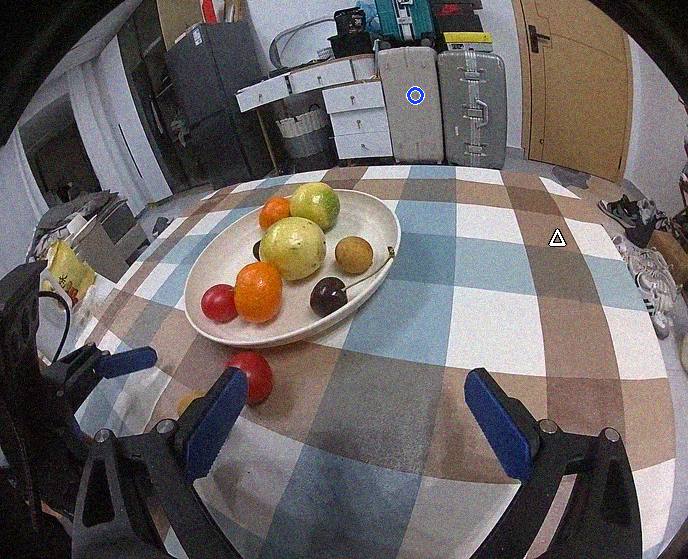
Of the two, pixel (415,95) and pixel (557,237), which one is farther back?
I'd go with pixel (415,95).
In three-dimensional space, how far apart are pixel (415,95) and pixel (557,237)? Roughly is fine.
About 129 centimetres, straight-line.
